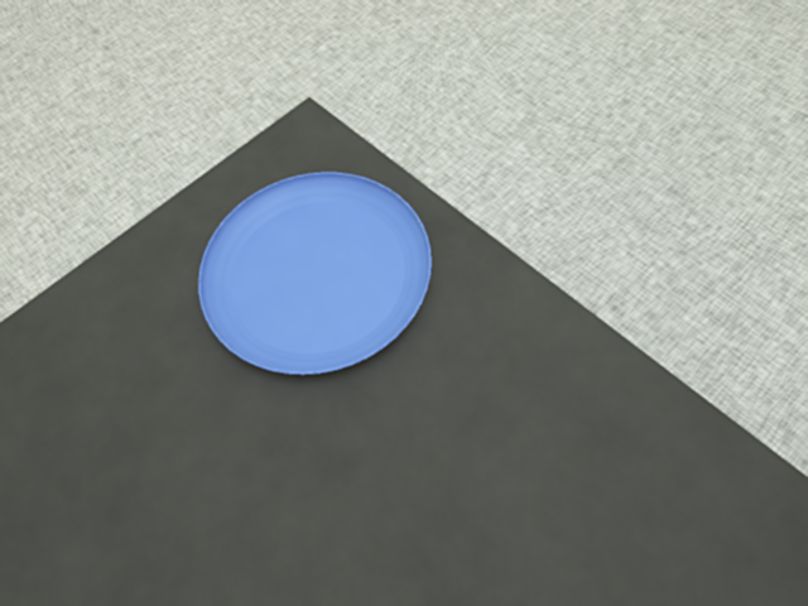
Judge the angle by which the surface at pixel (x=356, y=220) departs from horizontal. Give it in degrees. 0 deg
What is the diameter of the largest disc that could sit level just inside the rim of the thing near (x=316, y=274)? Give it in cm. 22 cm
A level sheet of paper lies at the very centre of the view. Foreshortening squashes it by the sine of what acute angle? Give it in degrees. 61 deg
